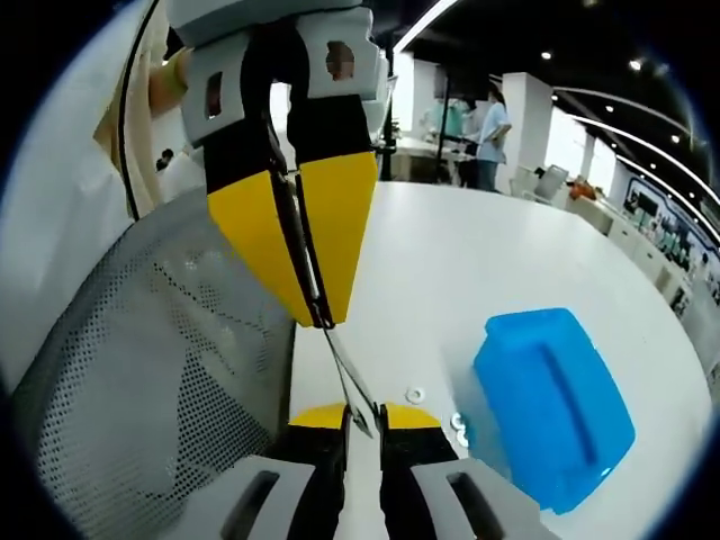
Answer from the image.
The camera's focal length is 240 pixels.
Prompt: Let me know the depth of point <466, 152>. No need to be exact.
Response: 1.80 metres.

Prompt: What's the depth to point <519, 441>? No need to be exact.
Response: 0.12 metres.

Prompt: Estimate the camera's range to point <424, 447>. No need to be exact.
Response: 0.06 metres.

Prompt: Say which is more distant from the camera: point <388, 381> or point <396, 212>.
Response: Point <396, 212>.

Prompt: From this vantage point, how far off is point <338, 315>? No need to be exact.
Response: 0.06 metres.

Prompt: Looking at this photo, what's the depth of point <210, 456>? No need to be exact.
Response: 0.11 metres.

